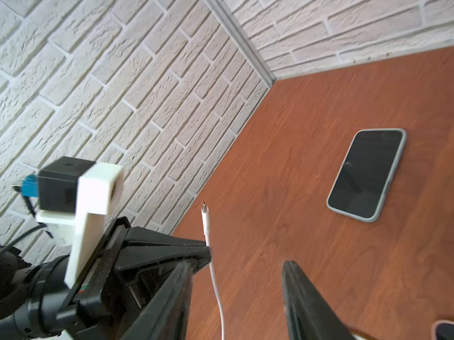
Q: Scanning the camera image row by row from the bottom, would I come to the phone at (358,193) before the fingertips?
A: no
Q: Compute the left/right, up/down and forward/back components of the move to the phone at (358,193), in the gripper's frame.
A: right by 18 centimeters, then down by 9 centimeters, then forward by 19 centimeters
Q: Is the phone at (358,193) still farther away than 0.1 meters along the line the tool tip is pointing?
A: yes
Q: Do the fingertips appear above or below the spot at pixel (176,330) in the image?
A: above
